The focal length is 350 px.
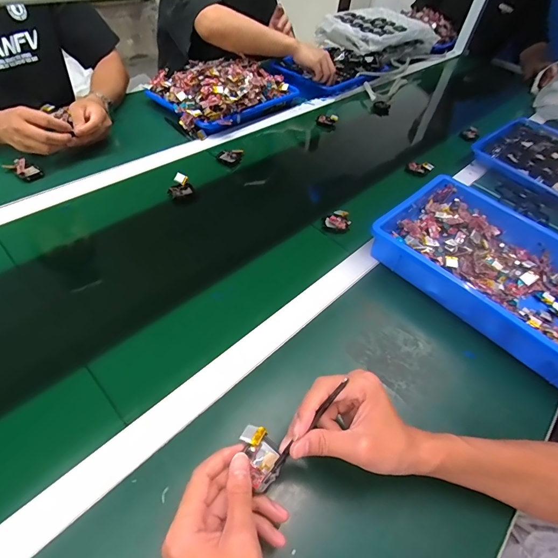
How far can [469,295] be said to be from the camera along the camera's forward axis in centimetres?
47.0

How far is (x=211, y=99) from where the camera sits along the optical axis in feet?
2.51

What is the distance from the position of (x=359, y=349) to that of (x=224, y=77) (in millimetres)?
688

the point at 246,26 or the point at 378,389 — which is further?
the point at 246,26

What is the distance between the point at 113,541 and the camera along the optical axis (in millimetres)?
310

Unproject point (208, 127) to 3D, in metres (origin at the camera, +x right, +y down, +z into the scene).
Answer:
(-0.154, -0.329, 0.745)

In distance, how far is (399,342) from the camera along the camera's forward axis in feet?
1.57

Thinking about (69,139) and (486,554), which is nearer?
(486,554)

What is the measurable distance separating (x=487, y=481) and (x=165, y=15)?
1246 millimetres

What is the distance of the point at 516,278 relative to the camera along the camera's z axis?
0.56 meters

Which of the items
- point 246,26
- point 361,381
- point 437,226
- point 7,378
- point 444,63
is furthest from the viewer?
point 444,63

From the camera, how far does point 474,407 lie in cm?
44.4

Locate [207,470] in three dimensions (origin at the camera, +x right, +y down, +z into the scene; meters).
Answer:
(-0.062, 0.166, 0.302)

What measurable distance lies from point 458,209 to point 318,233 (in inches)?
9.99

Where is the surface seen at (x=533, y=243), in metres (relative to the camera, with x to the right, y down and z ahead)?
(0.427, -0.060, 0.585)

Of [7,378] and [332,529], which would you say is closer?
[332,529]

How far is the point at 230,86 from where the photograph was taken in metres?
0.79

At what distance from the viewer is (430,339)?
50.0cm

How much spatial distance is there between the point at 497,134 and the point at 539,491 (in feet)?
2.81

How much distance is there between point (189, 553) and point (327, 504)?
0.496 ft

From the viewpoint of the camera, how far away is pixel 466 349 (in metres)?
0.48

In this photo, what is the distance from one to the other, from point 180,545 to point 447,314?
0.44 metres

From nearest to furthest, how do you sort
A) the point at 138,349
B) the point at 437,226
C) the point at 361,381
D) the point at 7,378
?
the point at 361,381 < the point at 138,349 < the point at 437,226 < the point at 7,378
